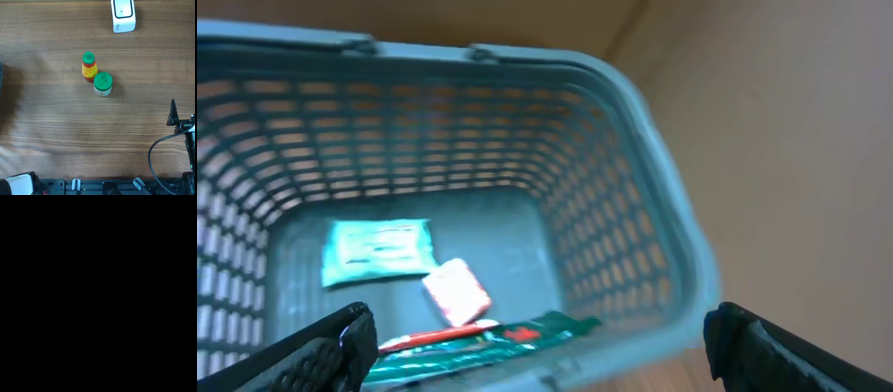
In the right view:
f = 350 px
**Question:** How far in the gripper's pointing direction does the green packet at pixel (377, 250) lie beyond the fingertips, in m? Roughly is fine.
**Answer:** Estimated 0.29 meters.

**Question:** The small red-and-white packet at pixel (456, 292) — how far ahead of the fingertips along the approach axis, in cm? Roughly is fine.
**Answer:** Approx. 27 centimeters.

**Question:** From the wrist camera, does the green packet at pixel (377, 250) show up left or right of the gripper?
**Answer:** left

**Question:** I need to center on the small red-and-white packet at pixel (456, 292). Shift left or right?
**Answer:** My answer: left.

